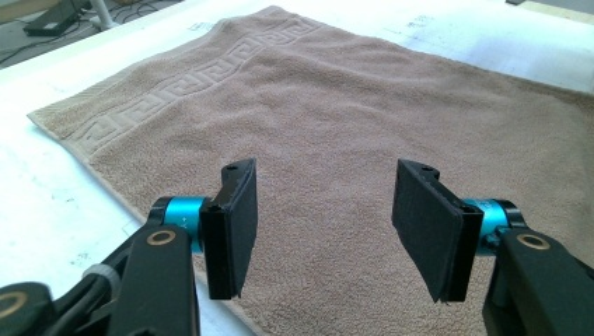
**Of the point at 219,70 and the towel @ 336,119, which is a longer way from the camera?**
For the point at 219,70 versus the towel @ 336,119, the deeper object is the point at 219,70.

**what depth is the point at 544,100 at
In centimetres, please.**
Measured from the camera, the point at 544,100 is 30.2 cm away.

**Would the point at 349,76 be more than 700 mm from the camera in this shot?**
nope

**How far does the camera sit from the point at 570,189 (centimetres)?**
Relative to the camera, the point at 570,189 sits at a depth of 23.0 cm.

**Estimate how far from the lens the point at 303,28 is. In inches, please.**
The estimated depth of the point at 303,28 from the camera is 16.4 in.

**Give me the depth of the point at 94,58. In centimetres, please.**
The point at 94,58 sits 37.1 cm from the camera.

